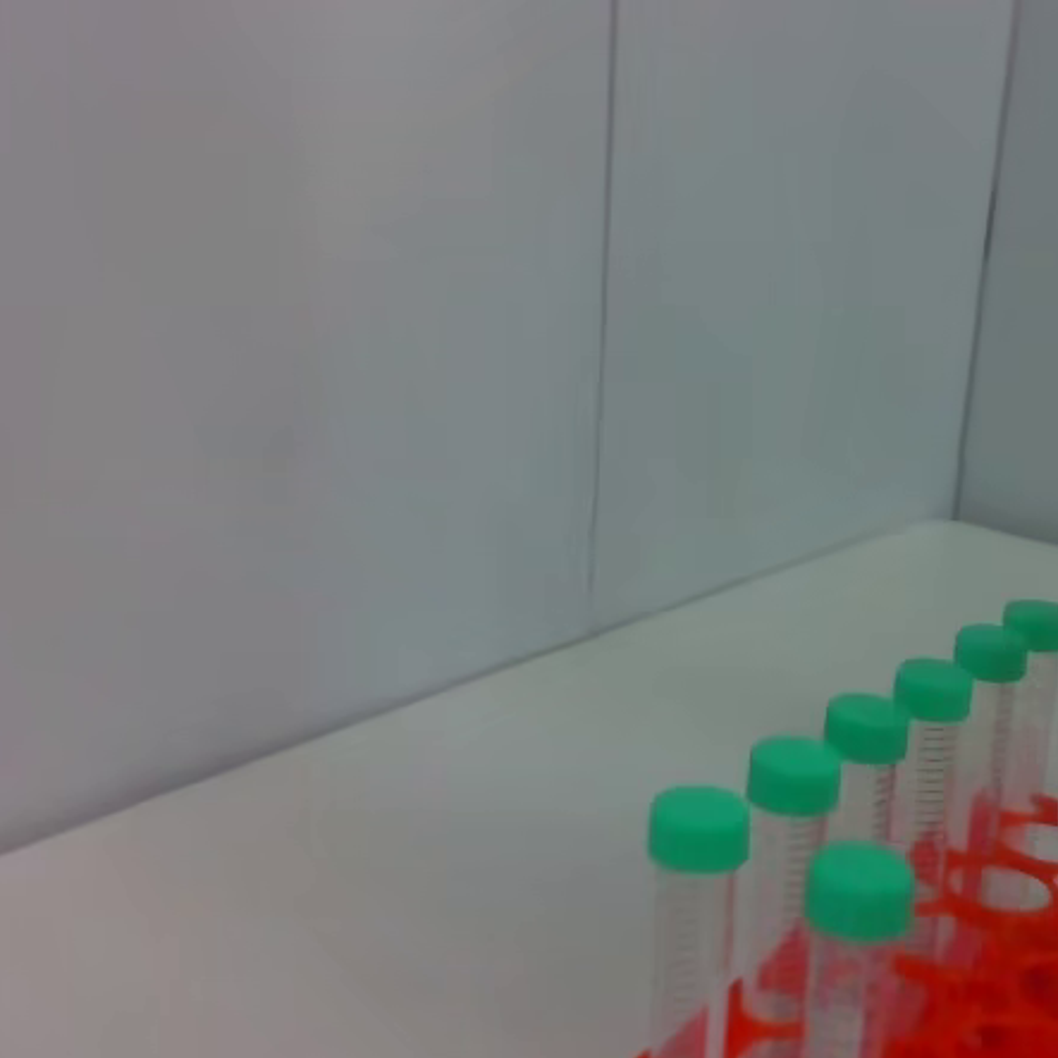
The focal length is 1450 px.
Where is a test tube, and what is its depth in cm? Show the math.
Pixel: (860, 889)
Edges: (809, 992), (894, 996)
Size in pixels = √((894 − 809)² + (996 − 992)²) = 85 px
True size ≈ 1.7 cm
Depth = focal length × true size ÷ size in pixels = 1450 × 1.7 ÷ 85 = 29.0 cm
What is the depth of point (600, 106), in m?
0.63
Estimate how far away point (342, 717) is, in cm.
60.0
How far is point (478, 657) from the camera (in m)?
0.66
